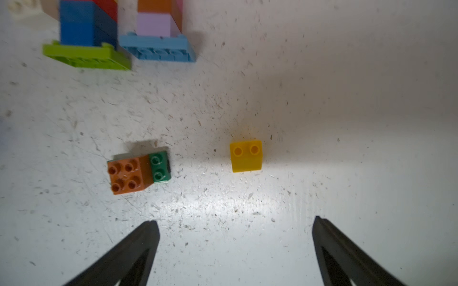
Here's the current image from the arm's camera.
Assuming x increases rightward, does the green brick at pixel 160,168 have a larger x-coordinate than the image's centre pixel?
no
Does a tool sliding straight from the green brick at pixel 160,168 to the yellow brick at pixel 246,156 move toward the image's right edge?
yes
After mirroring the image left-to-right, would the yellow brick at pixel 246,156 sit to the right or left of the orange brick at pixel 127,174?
left
